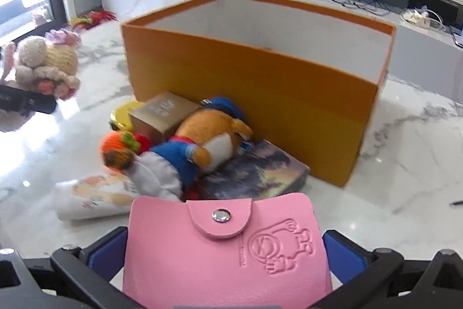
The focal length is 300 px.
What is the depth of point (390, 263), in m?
0.08
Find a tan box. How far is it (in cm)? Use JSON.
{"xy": [161, 115], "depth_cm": 29.1}
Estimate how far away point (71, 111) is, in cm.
38.3
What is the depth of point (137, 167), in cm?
22.4
